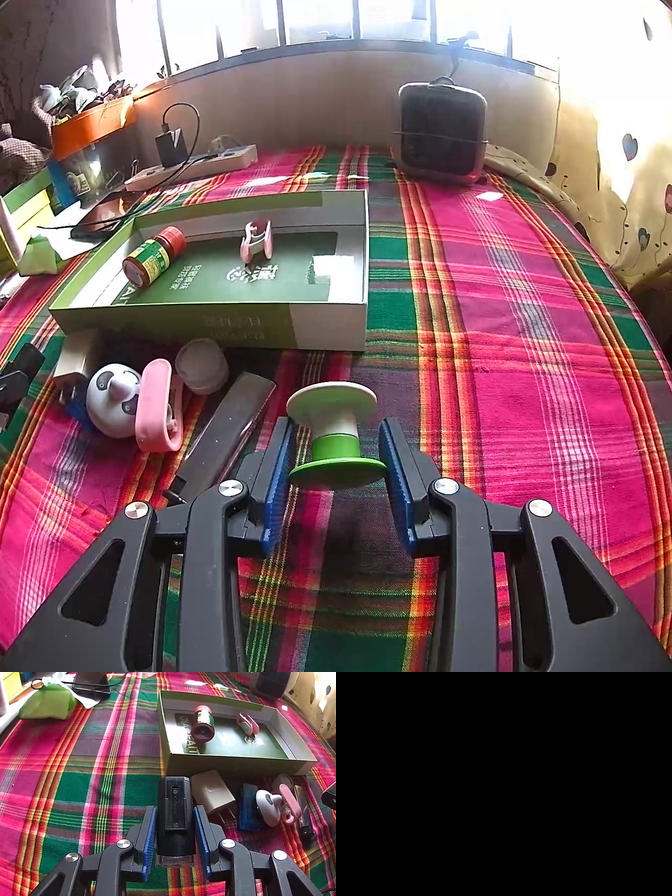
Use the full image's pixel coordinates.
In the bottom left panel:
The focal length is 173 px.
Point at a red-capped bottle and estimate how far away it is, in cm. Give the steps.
Position in the image: (203, 722)
Edges: (192, 724), (214, 724)
Span in the image = 214 − 192 = 22 px
Actual span ≈ 2.7 cm
Distance from the camera = focal length × actual span / span in the image = 173 × 2.7 / 22 = 21.2 cm
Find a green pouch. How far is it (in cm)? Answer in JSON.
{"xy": [47, 703], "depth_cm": 19.4}
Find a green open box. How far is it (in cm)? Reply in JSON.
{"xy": [230, 759], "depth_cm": 16.9}
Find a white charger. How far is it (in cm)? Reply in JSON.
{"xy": [212, 794], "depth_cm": 15.5}
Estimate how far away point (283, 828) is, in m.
0.159
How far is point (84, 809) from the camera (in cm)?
14.3
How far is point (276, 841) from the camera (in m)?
0.148
